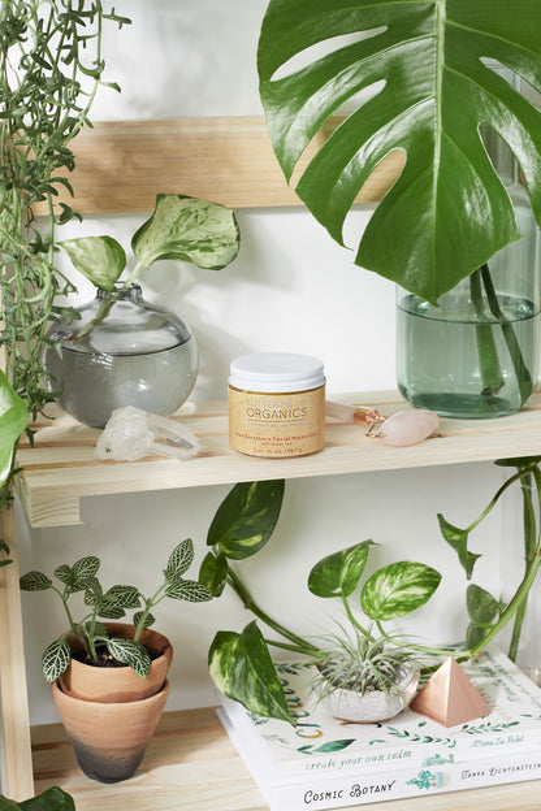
### Can you tell whether the round glass vase at pixel x=122, y=358 is broader than 20 cm? Write 1 for yes and 0 for no.
0

### How wide should I open the fingers to get around the terracotta pot at pixel x=109, y=732, in cm? A rough figure will do.
8 cm

### How long is the white jar lid at pixel x=276, y=372 physically, in cm? A rough figure will do.
6 cm

### open gripper how much for the stacked terracotta pot at pixel x=113, y=708, in cm? A rough figure will do.
7 cm

